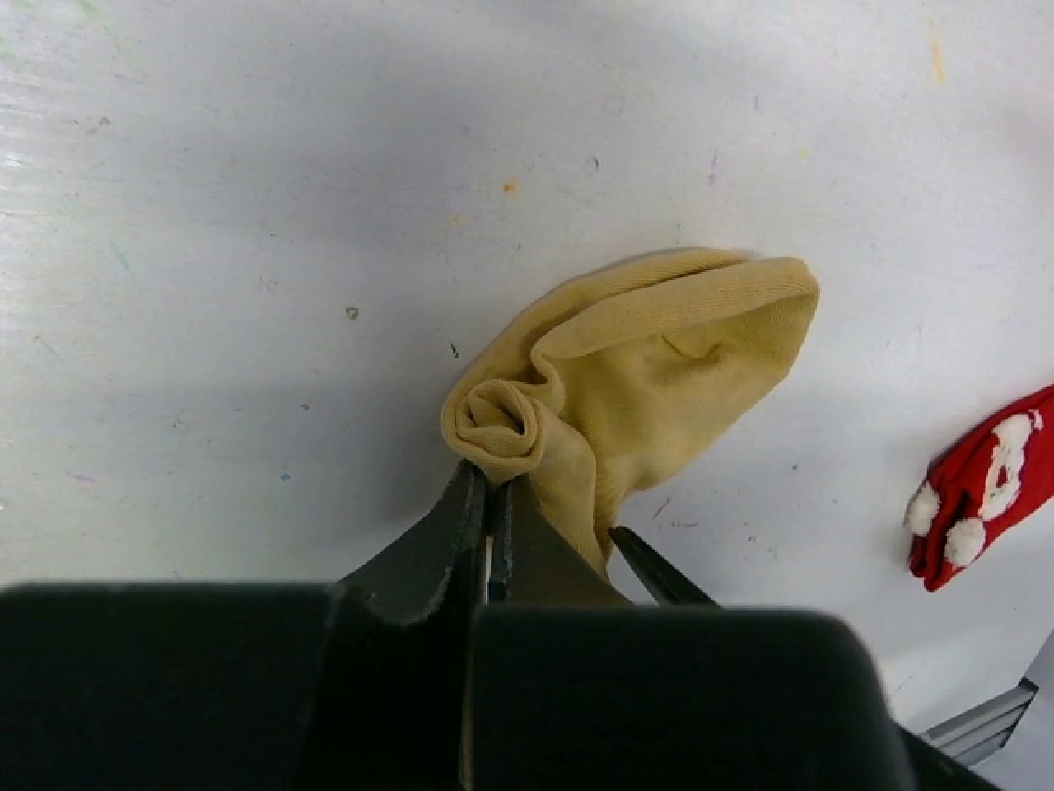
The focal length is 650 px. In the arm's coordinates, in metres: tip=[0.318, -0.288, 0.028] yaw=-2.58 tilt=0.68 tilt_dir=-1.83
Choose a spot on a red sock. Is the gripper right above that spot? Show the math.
Red sock: pixel (993, 477)
Where the gripper would land: (465, 443)
Gap right in the picture ≈ 0.257 m
Gap up in the picture ≈ -0.076 m
Picture right, in the arm's axes = (cos(yaw), sin(yaw)) = (cos(-2.58), sin(-2.58)) = (-0.846, -0.533)
Picture up, in the arm's axes = (-sin(yaw), cos(yaw)) = (0.533, -0.846)
Move = gap right · picture right + gap up · picture up = 0.257 · (-0.846, -0.533) + (-0.076) · (0.533, -0.846) = (-0.258, -0.073) m
Target = tip + move = (0.318, -0.288) + (-0.258, -0.073) = (0.060, -0.361) m
Distance to move = √((-0.258)² + (-0.073)²) = 0.268 m
Lined up (within 0.02 m)? 0.268 ≥ 0.02, so no
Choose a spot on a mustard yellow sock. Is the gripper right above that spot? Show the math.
Mustard yellow sock: pixel (631, 366)
Where the gripper would land: (465, 443)
Gap right in the picture ≈ 0.039 m
Gap up in the picture ≈ 0.019 m
Picture right, in the arm's axes = (cos(yaw), sin(yaw)) = (cos(-2.58), sin(-2.58)) = (-0.846, -0.533)
Picture up, in the arm's axes = (-sin(yaw), cos(yaw)) = (0.533, -0.846)
Move = gap right · picture right + gap up · picture up = 0.039 · (-0.846, -0.533) + 0.019 · (0.533, -0.846) = (-0.023, -0.037) m
Target = tip + move = (0.318, -0.288) + (-0.023, -0.037) = (0.295, -0.325) m
Distance to move = √((-0.023)² + (-0.037)²) = 0.044 m
Lined up (within 0.02 m)? 0.044 ≥ 0.02, so no
